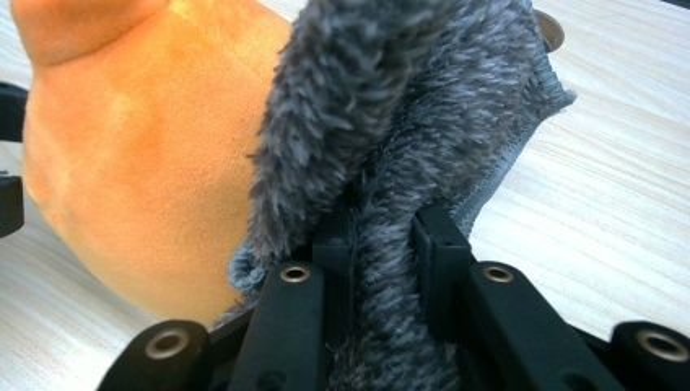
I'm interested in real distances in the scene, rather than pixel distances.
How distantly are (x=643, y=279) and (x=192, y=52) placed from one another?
0.24 meters

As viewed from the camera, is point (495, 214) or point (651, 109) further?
point (651, 109)

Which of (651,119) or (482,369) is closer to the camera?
(482,369)

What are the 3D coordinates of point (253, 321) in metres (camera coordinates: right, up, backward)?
(-0.015, -0.021, -0.058)

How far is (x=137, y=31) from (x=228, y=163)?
0.05 metres

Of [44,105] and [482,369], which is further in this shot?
[44,105]

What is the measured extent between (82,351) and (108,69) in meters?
0.14

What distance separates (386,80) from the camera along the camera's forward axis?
68 mm

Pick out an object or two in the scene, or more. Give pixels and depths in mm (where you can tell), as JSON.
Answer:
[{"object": "fuzzy grey cloth", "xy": [391, 123]}, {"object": "orange plush", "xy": [139, 163], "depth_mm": 112}]

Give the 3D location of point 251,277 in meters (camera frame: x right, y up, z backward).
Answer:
(-0.024, -0.021, -0.090)

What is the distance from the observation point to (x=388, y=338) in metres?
0.08

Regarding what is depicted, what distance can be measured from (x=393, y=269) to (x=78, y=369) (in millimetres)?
172

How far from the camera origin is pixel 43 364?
16.6 cm

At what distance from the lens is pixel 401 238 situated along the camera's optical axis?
86mm

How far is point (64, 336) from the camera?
0.17m

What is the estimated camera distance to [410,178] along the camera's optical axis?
0.292ft

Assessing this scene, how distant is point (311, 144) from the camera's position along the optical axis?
0.241ft

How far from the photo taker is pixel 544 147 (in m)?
0.22
